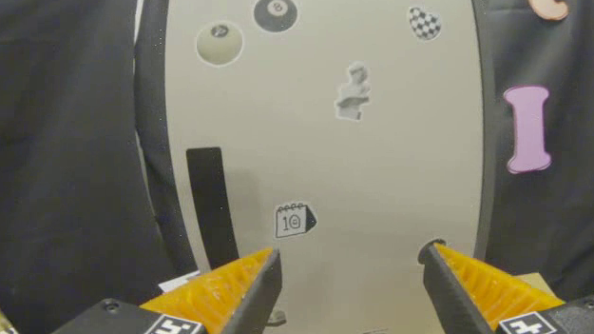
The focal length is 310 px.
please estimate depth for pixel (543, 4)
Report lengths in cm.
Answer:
59.3 cm
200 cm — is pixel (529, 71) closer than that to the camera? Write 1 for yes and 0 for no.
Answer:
1
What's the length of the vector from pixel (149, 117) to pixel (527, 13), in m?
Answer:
1.372 m
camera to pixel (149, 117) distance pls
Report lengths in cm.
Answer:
102.7 cm
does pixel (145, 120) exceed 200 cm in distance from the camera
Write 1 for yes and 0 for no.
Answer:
0
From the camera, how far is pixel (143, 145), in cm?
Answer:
105.4 cm
